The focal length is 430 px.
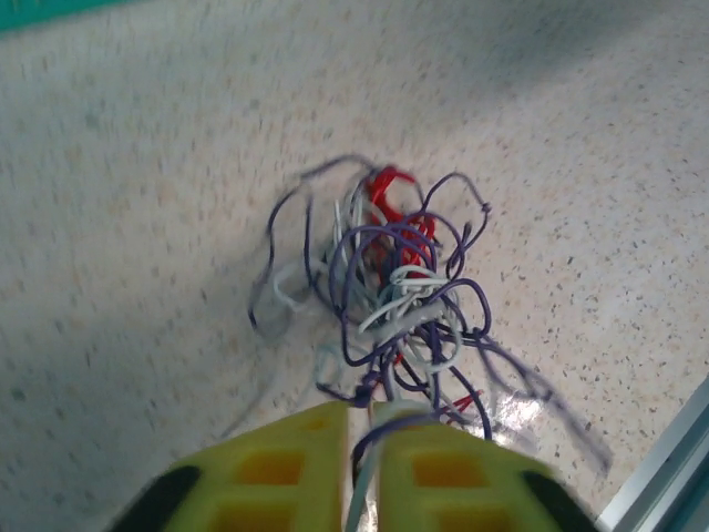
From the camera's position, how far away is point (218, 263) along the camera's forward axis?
186mm

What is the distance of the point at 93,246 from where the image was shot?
175 mm

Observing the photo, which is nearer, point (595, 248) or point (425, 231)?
point (425, 231)

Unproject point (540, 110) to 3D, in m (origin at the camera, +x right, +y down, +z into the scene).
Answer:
(0.112, -0.093, 0.257)

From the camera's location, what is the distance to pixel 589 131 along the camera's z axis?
0.863 feet

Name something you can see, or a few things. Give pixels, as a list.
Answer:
- cables (393,277)

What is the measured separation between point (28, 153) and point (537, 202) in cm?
24.6

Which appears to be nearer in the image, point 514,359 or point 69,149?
point 69,149

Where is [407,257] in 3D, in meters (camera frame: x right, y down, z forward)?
(0.024, -0.003, 0.194)

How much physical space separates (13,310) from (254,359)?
0.302ft

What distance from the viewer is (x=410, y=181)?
0.22m

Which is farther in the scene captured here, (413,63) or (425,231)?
(413,63)

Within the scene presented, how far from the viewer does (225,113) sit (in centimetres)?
20.5

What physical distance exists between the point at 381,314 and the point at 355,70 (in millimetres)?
136

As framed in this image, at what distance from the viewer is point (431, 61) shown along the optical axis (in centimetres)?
24.6

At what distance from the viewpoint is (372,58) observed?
235 millimetres

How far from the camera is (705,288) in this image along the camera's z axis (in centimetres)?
25.3

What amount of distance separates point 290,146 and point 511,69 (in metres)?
0.15
